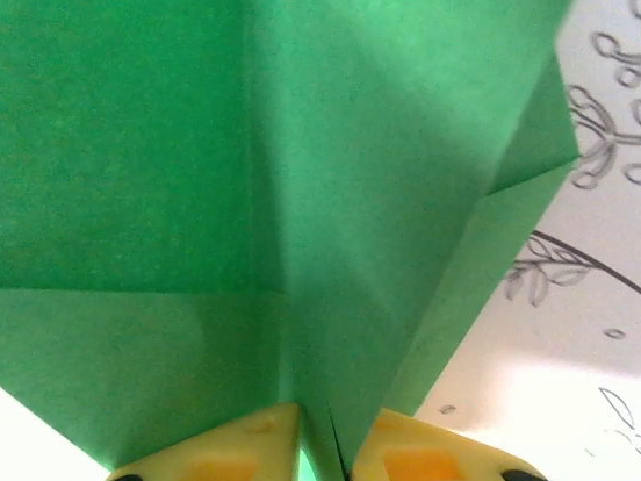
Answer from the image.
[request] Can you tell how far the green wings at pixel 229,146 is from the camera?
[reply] 0.072m.
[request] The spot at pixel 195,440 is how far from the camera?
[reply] 0.072m.
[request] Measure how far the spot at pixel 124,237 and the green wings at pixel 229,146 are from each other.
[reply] 0.022m.
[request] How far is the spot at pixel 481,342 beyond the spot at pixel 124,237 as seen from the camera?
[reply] 0.024m.
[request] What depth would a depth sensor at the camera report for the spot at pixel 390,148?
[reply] 0.064m.
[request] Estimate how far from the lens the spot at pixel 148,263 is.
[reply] 0.065m.
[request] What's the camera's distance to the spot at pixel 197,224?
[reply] 0.071m.
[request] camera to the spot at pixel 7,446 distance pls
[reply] 0.123m.
